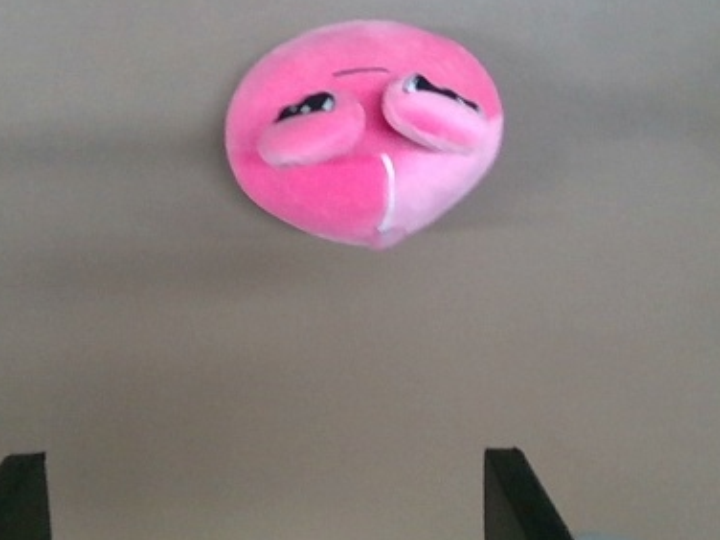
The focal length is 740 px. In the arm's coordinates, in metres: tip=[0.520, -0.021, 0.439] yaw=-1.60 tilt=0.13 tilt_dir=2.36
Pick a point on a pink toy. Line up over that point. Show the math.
Pink toy: at (362, 125)
Going straight down, the gripper lands at: (334, 191)
Gap right in the image ≈ 0.018 m
Gap up in the image ≈ 0.045 m
Image right, in the arm's axes = (cos(yaw), sin(yaw)) = (cos(-1.60), sin(-1.60)) = (-0.029, -1.000)
Image up, in the arm's axes = (-sin(yaw), cos(yaw)) = (1.000, -0.029)
Move = gap right * image right + gap up * image up = 0.018 * (-0.029, -1.000) + 0.045 * (1.000, -0.029) = (0.044, -0.019) m
Target = tip + move = (0.520, -0.021) + (0.044, -0.019) = (0.564, -0.040) m
Length of the move = sqrt(0.044^2 + (-0.019)^2) = 0.048 m
Lined up already (within 0.02 m)? 0.048 >= 0.02, so no
